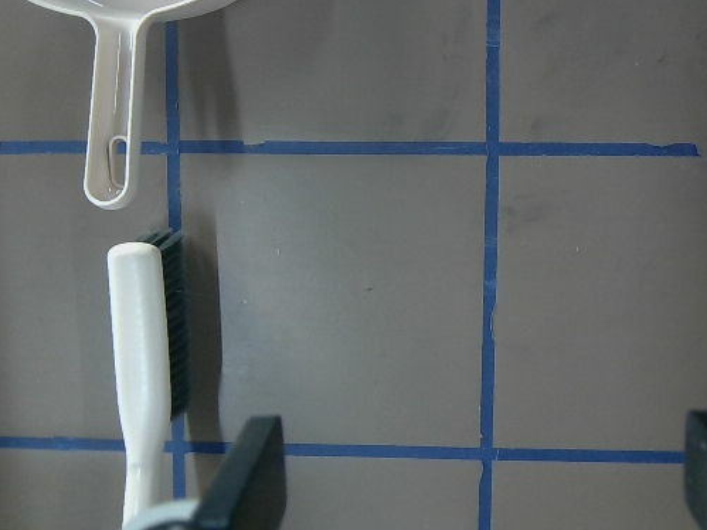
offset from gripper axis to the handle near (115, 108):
Left: 22.7 cm / up: 8.7 cm
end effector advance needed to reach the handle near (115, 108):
29.2 cm
